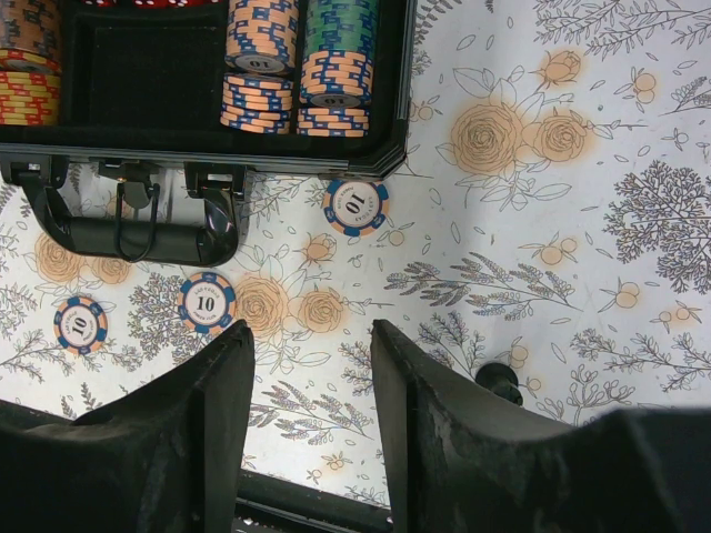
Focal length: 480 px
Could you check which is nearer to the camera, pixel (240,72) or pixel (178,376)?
Pixel (178,376).
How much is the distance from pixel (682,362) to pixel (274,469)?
25.0 cm.
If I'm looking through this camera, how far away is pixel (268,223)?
30.2 cm.
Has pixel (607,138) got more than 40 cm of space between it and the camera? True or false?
False.
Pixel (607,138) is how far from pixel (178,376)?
27.5 cm.
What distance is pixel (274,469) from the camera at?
30.8 cm.
